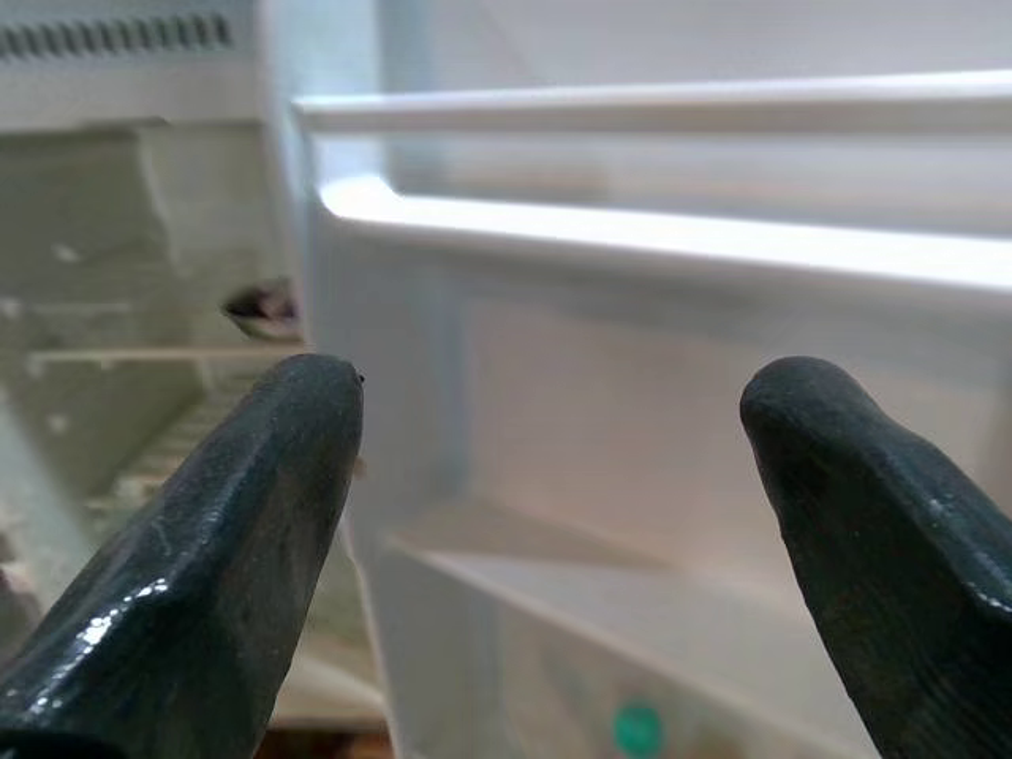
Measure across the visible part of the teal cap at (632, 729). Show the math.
Actual size ≈ 3.2 cm
Edge pixels: (612, 729), (661, 729)
Size in the image = 661 − 612 = 49 px
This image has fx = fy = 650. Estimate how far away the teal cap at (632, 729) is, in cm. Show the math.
Distance = focal length × actual size / size in the image = 650 × 3.2 / 49 = 42.4 cm
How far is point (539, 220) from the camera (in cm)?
23.8
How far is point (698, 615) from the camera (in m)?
0.327
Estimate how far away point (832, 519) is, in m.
0.079
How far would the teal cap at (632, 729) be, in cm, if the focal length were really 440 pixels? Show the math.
Distance = focal length × actual size / size in the image = 440 × 3.2 / 49 = 28.7 cm
